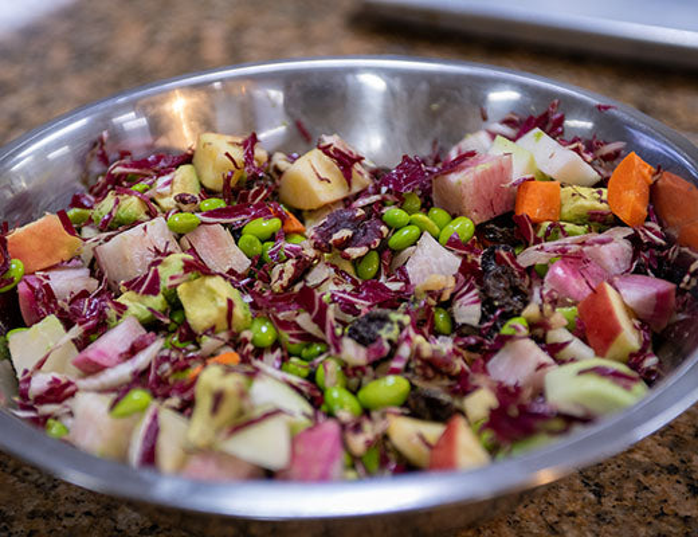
To grasp the orange carrot slice at 630,189, what opening width is needed? Use cm. Reply in plain English.
The orange carrot slice at 630,189 is approximately 1.2 centimeters in width.
would the diced apple at 592,387 be more than 3 centimeters across
(yes/no)
No.
What does the diced apple at 592,387 measure lengthwise? Use cm. Reply in plain English.
The longest measurement of the diced apple at 592,387 is around 2.4 centimeters.
how wide would u say the green edamame bean at 384,392 is
Use cm. Reply in plain English.
Measured across, the green edamame bean at 384,392 comes to 0.7 centimeters.
